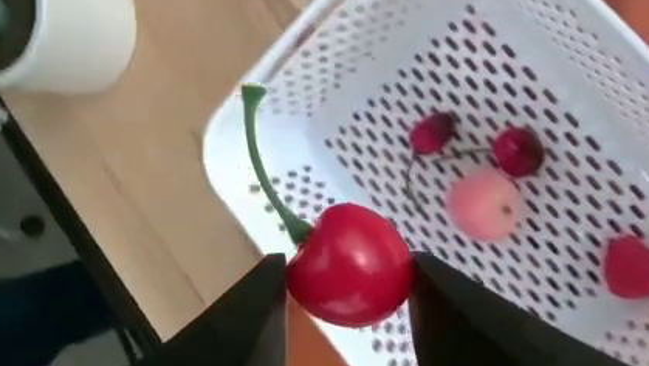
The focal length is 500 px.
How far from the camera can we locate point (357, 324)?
10.3 centimetres

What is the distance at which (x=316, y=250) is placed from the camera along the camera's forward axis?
0.101 metres

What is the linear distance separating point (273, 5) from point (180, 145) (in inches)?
4.33

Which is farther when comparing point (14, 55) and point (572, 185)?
point (14, 55)

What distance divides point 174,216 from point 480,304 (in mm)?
292

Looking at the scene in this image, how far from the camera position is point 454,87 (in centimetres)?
25.5

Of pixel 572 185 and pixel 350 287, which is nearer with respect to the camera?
pixel 350 287

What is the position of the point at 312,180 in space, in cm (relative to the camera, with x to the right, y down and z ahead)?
(-0.7, -0.1, 27.3)

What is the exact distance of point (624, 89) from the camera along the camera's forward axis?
0.630 feet

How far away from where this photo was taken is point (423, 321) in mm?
92

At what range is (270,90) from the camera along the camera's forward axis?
0.221 m

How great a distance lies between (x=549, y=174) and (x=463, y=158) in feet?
0.132

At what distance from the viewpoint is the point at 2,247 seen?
5.281ft

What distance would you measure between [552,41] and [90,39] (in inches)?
10.29

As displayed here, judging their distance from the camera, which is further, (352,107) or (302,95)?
(352,107)

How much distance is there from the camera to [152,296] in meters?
0.355

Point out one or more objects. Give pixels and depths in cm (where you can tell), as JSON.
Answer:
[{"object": "red cherry", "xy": [347, 264], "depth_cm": 9.8}, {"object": "stem", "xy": [257, 163]}]

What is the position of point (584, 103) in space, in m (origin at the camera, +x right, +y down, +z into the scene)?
(0.120, -0.037, 0.234)
